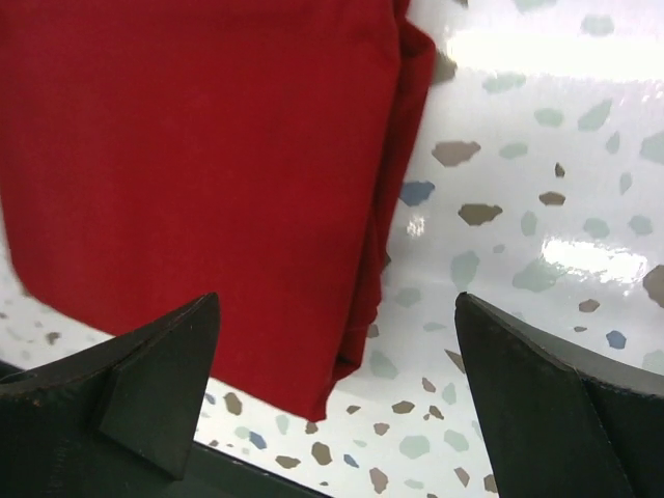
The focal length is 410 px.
Given the spot at <35, 282> and the spot at <377, 36>, return the one farther from the camera. spot at <35, 282>
Where along the depth axis is the spot at <557, 200>, counting from the camera in inches? Digits only. 7.0
What's the depth to the spot at <528, 44> in inches? Digits only. 6.5
Between the spot at <573, 31> and the spot at <208, 139>, what's closest to the camera? spot at <573, 31>
distance camera the spot at <333, 243>
Measure in inches. Digits only. 7.6
